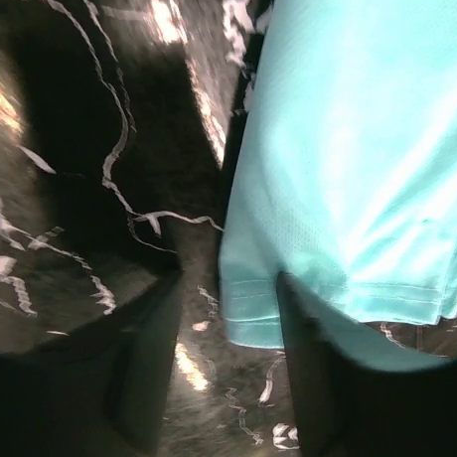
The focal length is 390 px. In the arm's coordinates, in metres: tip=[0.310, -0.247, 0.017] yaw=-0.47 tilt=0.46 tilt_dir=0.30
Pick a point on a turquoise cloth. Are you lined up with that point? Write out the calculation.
Turquoise cloth: pixel (390, 186)
Going straight down, the gripper lands at: (224, 275)
Error right in the picture ≈ 0.067 m
Error up in the picture ≈ 0.031 m
Picture right, in the arm's axes = (cos(yaw), sin(yaw)) = (cos(-0.47), sin(-0.47)) = (0.892, -0.453)
Picture up, in the arm's axes = (-sin(yaw), cos(yaw)) = (0.453, 0.892)
Move = error right × picture right + error up × picture up = 0.067 × (0.892, -0.453) + 0.031 × (0.453, 0.892) = (0.074, -0.003) m
New position = tip + move = (0.310, -0.247) + (0.074, -0.003) = (0.384, -0.250) m
Distance to move = √(0.074² + (-0.003)²) = 0.074 m
Lined up (within 0.02 m)? 0.074 ≥ 0.02, so no
